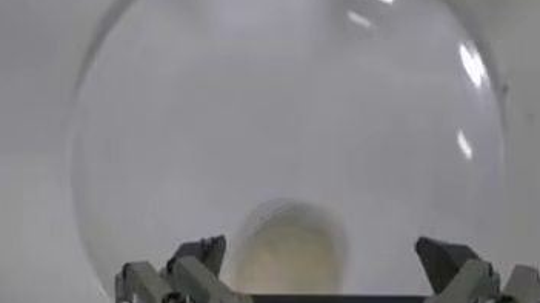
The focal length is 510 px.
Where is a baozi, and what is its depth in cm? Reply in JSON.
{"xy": [293, 251], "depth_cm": 38.1}
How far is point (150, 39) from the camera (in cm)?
34.8
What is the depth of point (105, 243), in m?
0.357
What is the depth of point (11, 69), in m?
0.339
